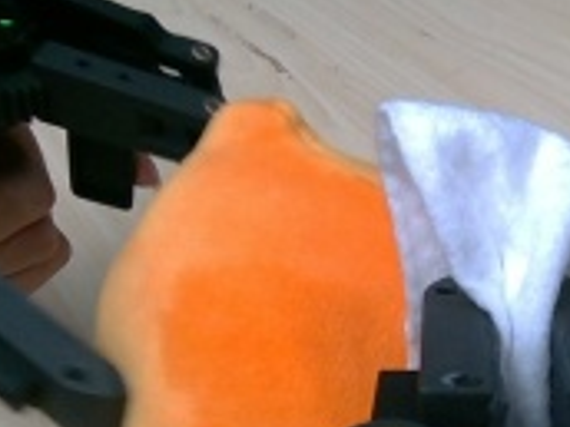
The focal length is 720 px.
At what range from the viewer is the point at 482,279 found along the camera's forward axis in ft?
0.310

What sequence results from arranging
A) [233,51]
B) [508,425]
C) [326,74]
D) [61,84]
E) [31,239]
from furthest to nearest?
1. [233,51]
2. [326,74]
3. [31,239]
4. [61,84]
5. [508,425]

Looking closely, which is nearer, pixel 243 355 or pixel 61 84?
pixel 243 355

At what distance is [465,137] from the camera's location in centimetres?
10.5

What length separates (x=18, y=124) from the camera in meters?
0.206

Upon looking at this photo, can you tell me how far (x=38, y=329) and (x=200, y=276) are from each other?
0.039 m

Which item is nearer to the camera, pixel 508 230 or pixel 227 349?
pixel 508 230

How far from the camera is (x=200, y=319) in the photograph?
12.9 cm

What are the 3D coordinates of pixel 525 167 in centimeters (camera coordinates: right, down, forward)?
(3.5, -0.7, 10.1)

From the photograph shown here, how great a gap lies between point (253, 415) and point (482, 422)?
56 mm

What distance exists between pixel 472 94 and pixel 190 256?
0.268 metres

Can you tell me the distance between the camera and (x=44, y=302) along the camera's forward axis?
0.319m

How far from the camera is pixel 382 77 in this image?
0.396m

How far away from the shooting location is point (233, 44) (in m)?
0.452

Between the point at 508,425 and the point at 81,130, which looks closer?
the point at 508,425

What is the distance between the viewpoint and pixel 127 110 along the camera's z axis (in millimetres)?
199

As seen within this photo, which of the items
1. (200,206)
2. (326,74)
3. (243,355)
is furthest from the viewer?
(326,74)

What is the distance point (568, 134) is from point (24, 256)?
236 mm

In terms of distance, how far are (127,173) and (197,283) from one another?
10.7cm

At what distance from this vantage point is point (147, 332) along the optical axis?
0.132 m

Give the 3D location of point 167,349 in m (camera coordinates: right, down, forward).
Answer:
(-0.019, 0.023, 0.127)

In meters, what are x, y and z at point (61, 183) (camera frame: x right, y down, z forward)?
(-0.105, -0.013, 0.380)
